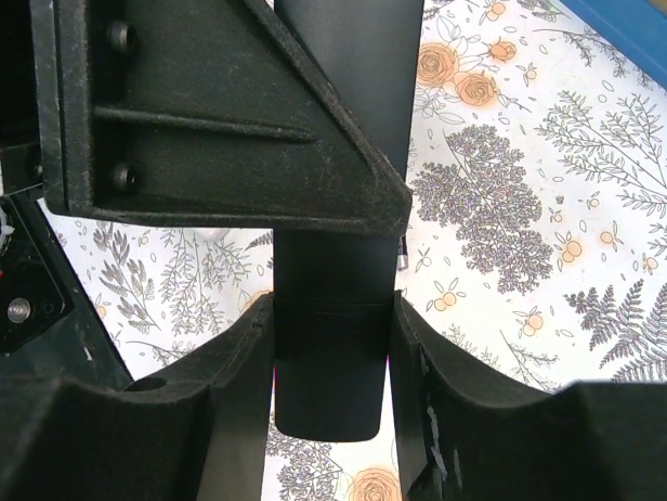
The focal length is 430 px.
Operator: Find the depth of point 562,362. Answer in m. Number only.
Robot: 0.288
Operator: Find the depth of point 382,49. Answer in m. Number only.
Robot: 0.109
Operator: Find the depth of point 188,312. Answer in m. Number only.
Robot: 0.329
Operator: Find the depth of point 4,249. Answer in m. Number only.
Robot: 0.352
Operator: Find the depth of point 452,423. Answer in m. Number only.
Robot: 0.070
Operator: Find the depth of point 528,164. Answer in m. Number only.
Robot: 0.315
